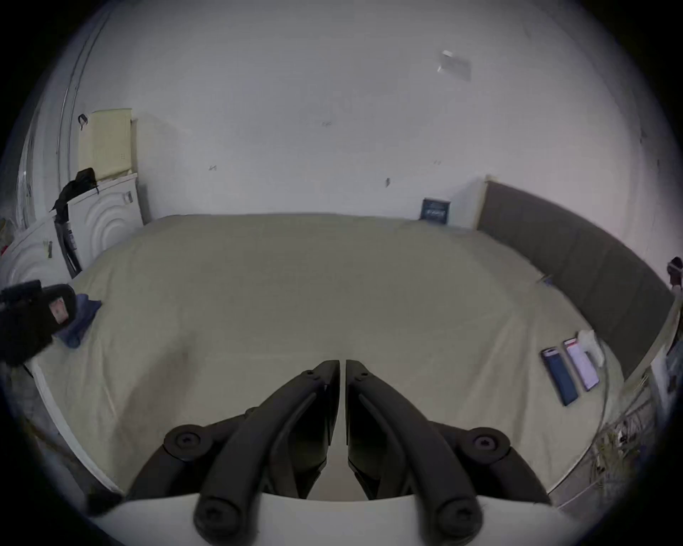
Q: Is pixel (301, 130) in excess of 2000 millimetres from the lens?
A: nope
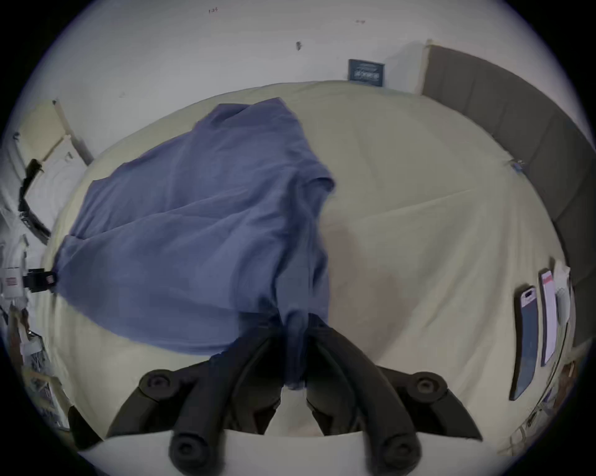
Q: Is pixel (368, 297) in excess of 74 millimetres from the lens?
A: yep
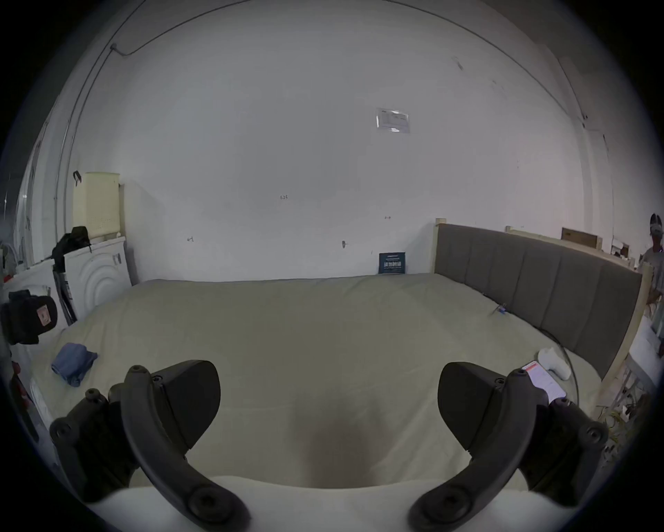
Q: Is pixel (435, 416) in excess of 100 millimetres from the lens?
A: yep
